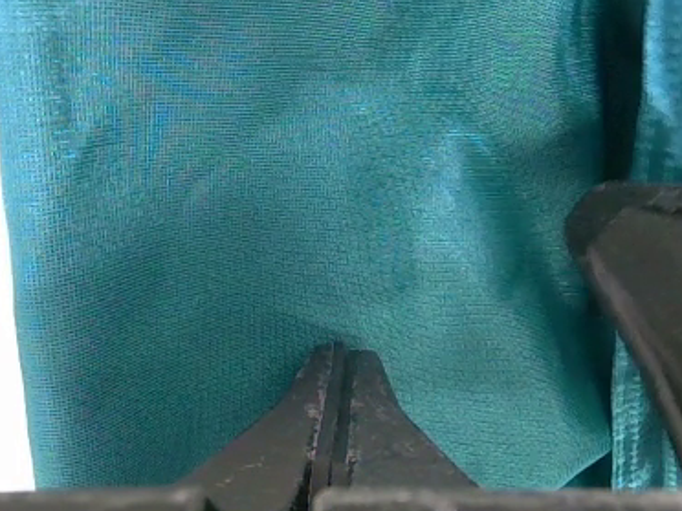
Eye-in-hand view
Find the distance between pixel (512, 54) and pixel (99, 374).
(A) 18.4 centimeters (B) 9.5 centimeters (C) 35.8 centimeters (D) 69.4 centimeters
B
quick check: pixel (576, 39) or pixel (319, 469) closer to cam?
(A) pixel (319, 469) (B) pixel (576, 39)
A
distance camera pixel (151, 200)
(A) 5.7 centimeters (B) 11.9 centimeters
B
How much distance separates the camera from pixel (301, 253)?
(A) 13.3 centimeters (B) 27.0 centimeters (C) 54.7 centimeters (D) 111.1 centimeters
A
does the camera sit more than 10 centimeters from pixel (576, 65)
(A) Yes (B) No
A
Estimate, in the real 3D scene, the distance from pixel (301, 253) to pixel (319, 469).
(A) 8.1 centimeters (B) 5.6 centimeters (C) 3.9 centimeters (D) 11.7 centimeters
B
